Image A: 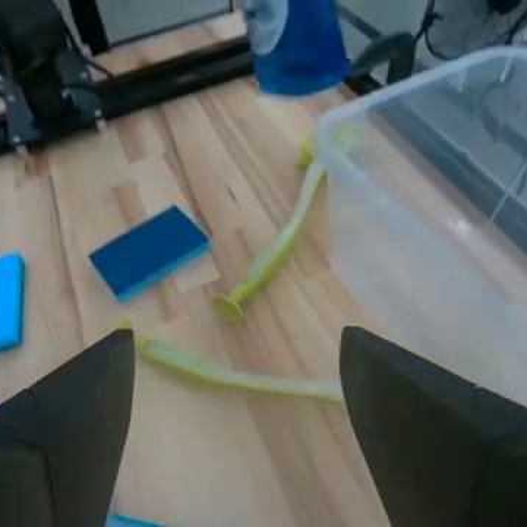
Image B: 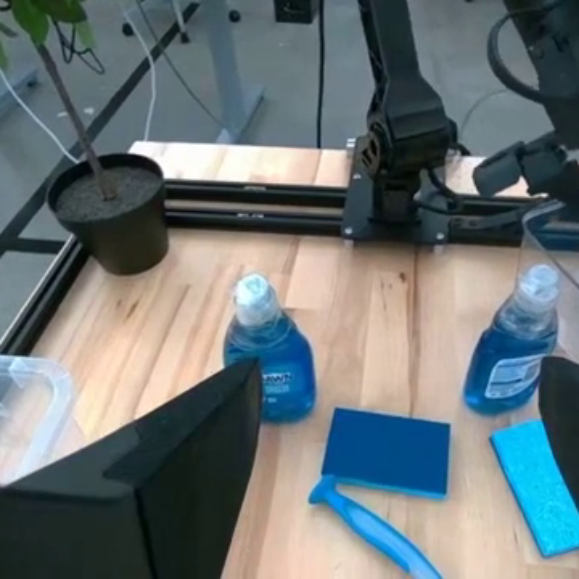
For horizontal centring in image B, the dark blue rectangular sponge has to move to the left.
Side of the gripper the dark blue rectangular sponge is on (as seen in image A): left
